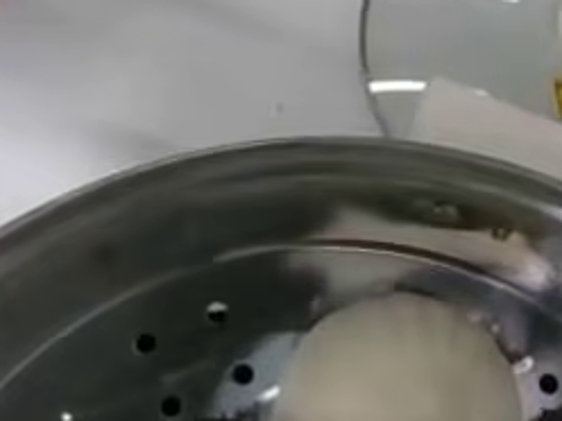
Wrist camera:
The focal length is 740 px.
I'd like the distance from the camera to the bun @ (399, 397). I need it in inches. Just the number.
8.0
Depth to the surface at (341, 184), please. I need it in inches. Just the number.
7.9
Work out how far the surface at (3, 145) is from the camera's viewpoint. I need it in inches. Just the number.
17.5
